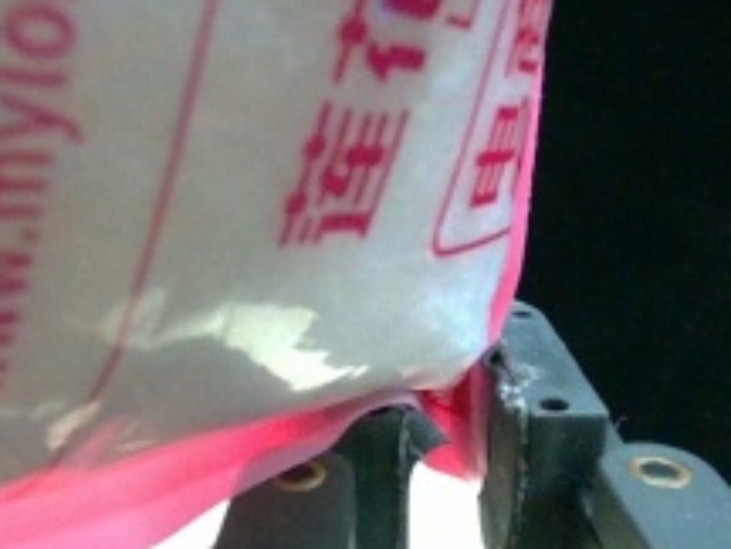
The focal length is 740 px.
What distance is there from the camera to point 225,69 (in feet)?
0.145

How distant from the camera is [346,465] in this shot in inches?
2.92

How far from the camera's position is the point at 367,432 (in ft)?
0.259

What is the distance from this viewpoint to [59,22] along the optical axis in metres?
0.037

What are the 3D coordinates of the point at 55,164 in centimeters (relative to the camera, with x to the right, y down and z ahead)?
(-1.7, -0.6, 4.1)

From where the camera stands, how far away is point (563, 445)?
7.5 cm

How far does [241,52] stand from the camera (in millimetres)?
44

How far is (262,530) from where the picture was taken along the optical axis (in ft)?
0.209

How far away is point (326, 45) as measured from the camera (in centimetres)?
4.8

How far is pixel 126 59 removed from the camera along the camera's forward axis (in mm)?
40
